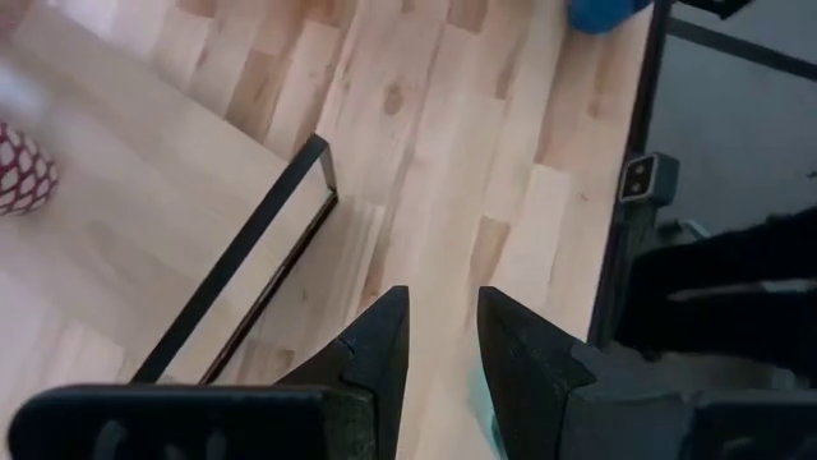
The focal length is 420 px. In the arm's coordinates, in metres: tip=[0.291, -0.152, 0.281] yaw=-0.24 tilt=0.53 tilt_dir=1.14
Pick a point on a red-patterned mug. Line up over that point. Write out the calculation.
Red-patterned mug: at (29, 178)
Spot straight below the gripper: (389, 306)
Error right in the picture ≈ -0.273 m
Error up in the picture ≈ 0.095 m
Picture right, in the arm's axes = (cos(yaw), sin(yaw)) = (cos(-0.24), sin(-0.24)) = (0.971, -0.238)
Picture up, in the arm's axes = (-sin(yaw), cos(yaw)) = (0.238, 0.971)
Move = error right * picture right + error up * picture up = -0.273 * (0.971, -0.238) + 0.095 * (0.238, 0.971) = (-0.242, 0.157) m
Target = tip + move = (0.291, -0.152) + (-0.242, 0.157) = (0.049, 0.005) m
Length of the move = sqrt((-0.242)^2 + 0.157^2) = 0.288 m
Already lined up (within 0.02 m)? 0.288 >= 0.02, so no
